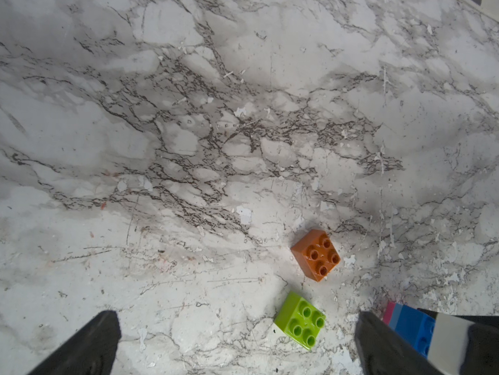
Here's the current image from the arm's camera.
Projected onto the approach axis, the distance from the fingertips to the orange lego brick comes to 4.1 inches.
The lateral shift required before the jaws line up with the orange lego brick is 2.9 inches right.
